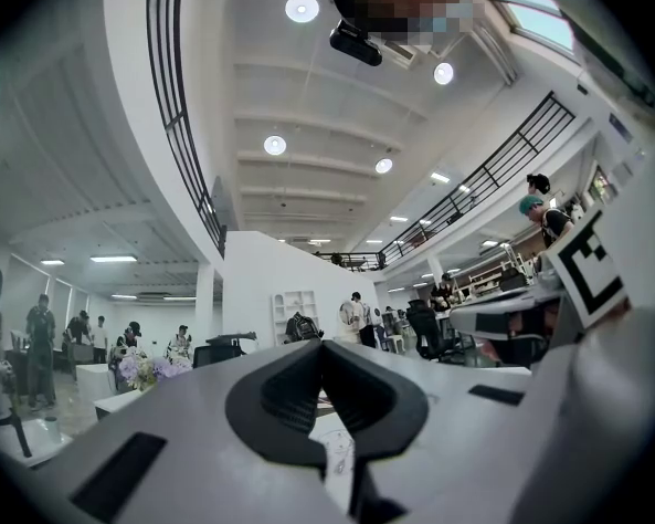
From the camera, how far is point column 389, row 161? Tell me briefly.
About 14.7 ft.
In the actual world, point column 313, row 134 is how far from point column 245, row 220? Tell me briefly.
approx 17.0 ft
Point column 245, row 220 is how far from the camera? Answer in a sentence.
Point column 245, row 220 sits about 25.2 ft away.
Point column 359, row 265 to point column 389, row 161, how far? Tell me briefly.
15.0 ft
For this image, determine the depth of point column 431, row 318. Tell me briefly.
Somewhere near 7.0 ft.
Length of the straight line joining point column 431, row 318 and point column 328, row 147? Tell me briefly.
approx 19.9 ft
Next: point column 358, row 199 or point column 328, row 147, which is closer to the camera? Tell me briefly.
Point column 328, row 147, I think.
